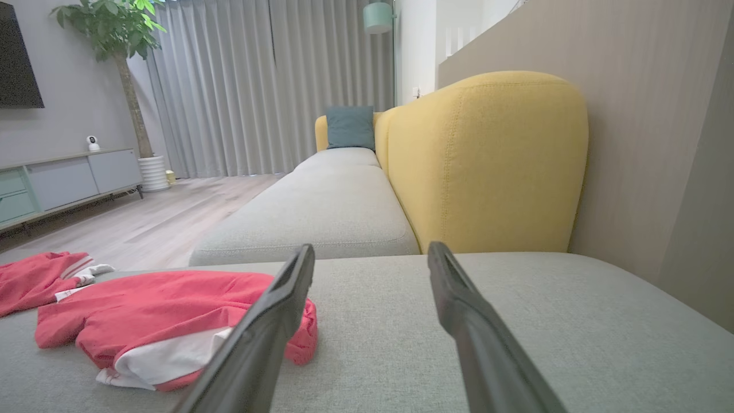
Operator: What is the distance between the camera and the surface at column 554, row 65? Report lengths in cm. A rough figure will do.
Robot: Roughly 66 cm.
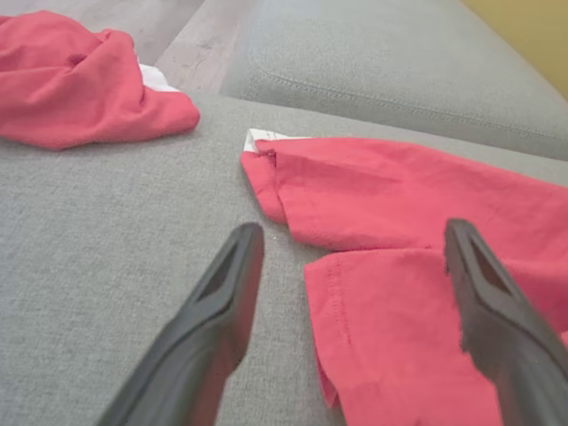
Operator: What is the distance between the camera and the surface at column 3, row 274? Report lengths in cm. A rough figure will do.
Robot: Roughly 23 cm.
